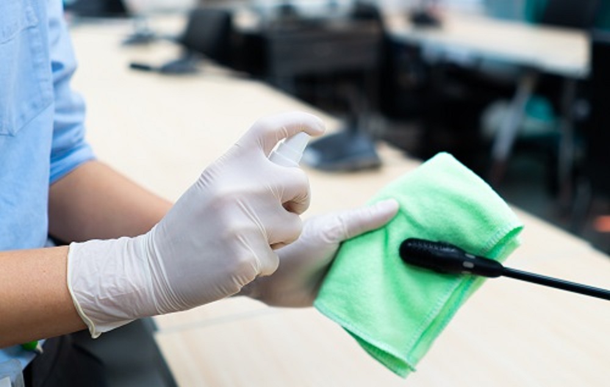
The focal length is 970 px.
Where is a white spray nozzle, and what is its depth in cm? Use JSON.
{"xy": [290, 150], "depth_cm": 67.8}
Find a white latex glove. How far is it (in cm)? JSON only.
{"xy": [199, 235], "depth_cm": 64.2}
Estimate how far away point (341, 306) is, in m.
0.72
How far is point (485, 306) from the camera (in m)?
0.84
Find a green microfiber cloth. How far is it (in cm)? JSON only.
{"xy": [405, 289], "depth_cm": 71.3}
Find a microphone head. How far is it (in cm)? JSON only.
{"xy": [446, 259], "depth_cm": 69.2}
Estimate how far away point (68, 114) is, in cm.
83.9
